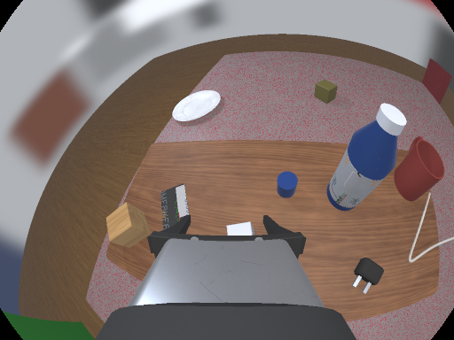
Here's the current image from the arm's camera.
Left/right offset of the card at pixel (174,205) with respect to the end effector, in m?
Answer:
0.096 m left.
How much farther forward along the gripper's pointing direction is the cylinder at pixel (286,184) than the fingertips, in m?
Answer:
0.092 m.
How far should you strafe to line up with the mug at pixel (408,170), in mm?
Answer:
297 mm right.
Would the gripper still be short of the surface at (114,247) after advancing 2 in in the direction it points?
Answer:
Yes.
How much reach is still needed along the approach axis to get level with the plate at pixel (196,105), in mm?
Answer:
337 mm.
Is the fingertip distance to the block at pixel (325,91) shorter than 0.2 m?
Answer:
No.
